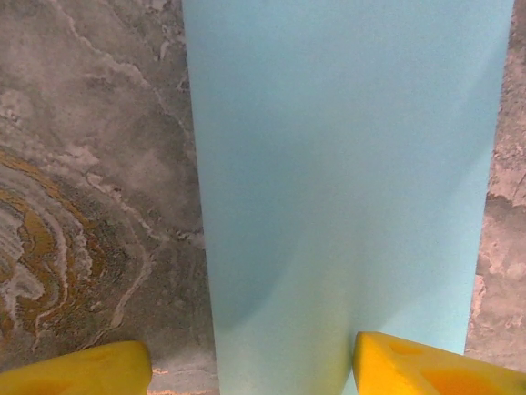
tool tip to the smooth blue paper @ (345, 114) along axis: 2cm
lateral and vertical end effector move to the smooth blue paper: right 2cm and up 6cm
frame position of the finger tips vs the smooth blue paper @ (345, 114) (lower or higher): lower
